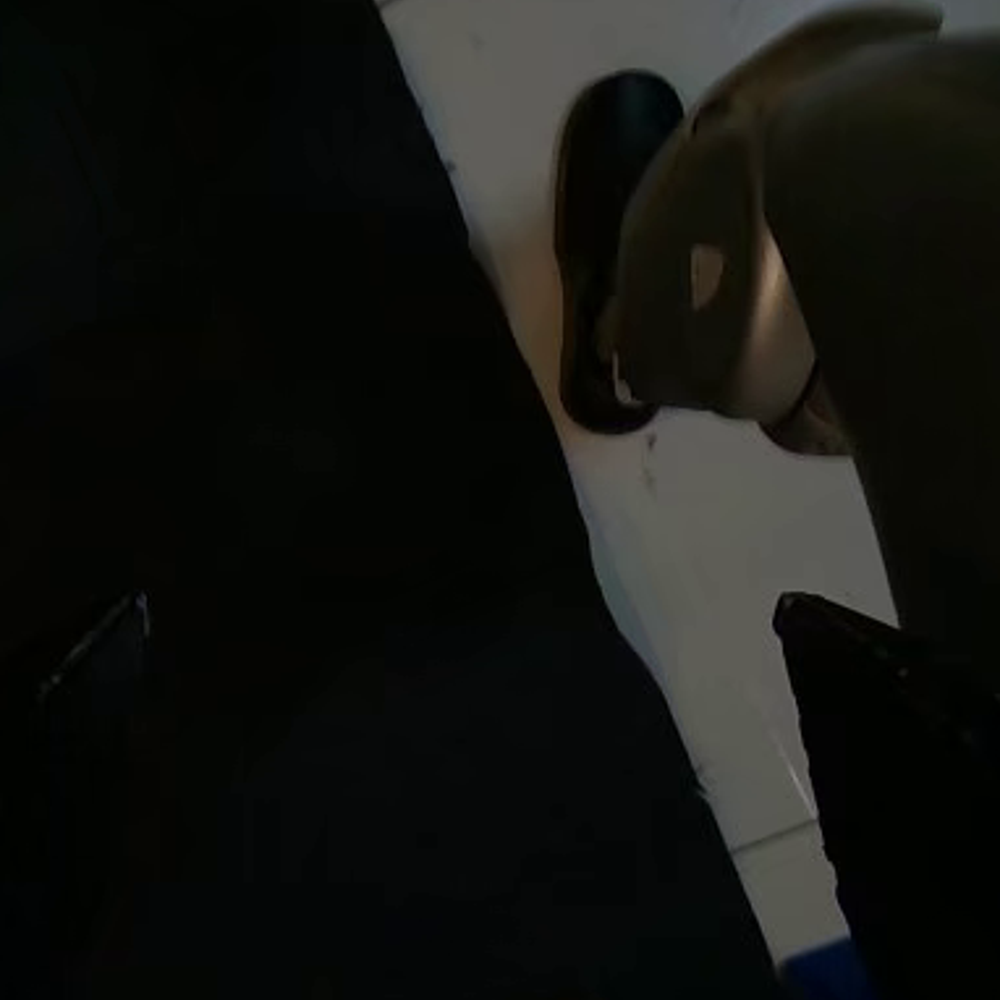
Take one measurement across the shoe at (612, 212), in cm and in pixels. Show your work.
Actual size: about 18.2 cm
Opposite edges: (595, 430), (624, 75)
Size in pixels = sqrt((624 - 595)^2 + (430 - 75)^2) = 356 px
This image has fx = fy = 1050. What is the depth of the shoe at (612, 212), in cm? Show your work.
Distance from the camera = focal length * actual size / size in pixels = 1050 * 18.2 / 356 = 53.7 cm
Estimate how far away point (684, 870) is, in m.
0.638
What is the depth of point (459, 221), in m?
0.542
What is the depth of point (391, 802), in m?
0.618
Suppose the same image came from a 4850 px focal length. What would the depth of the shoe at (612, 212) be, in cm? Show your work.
Distance from the camera = focal length * actual size / size in pixels = 4850 * 18.2 / 356 = 247.9 cm
